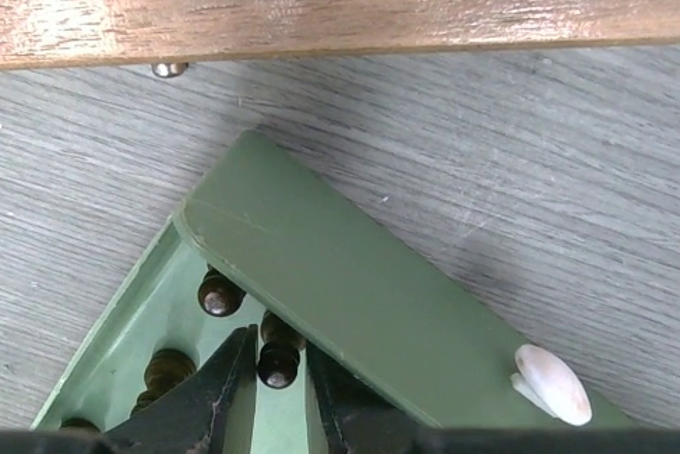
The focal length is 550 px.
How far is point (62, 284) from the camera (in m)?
0.17
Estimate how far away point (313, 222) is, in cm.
11.5
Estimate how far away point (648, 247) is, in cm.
14.4
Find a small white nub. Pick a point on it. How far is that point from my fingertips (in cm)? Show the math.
Where the fingertips would meet: at (278, 346), depth ≈ 14.9 cm
Small white nub: at (545, 379), depth ≈ 11.8 cm
Ahead = object depth − fingertip depth = 11.8 − 14.9 = -3.1 cm
Right of the fingertips ≈ 5.9 cm
Down from the fingertips ≈ 0.4 cm
Total distance = √(ahead² + right² + down²) = √((-3.1)² + 5.9² + 0.4²) = 6.7 cm
